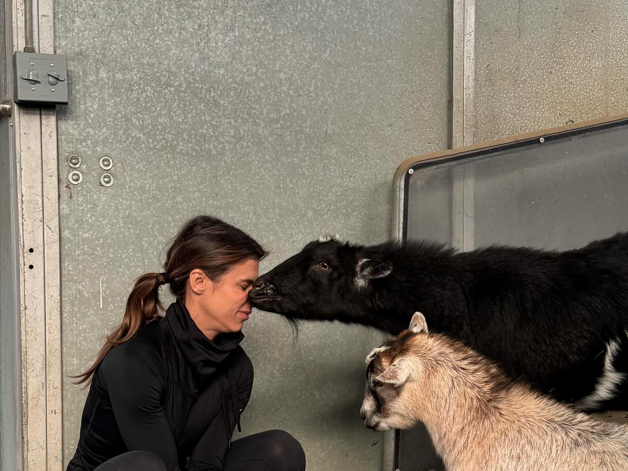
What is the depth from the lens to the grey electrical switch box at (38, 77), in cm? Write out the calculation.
Edges: (14, 77), (67, 77)
True span across the line of sight ≈ 20.2 cm
Span in the image = 67 − 14 = 53 px
Focal length ≈ 830 px
Depth = focal length × true span / span in the image = 830 × 20.2 / 53 = 316.3 cm
